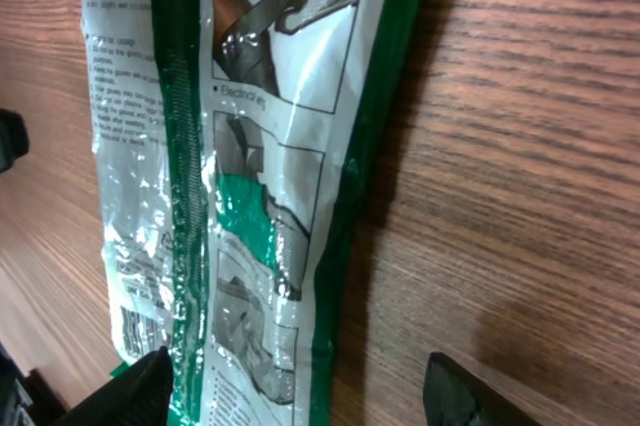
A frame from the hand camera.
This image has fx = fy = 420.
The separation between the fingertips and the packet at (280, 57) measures 7.1 centimeters.
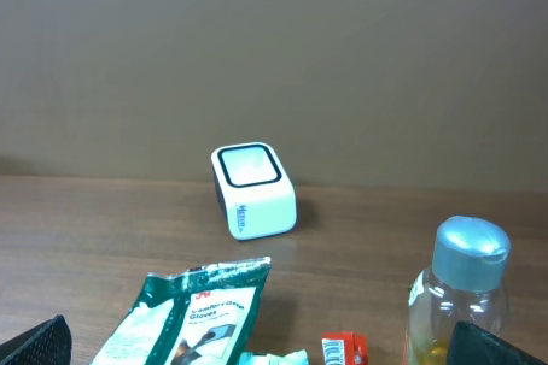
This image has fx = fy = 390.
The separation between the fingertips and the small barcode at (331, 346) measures 21.4 centimeters.
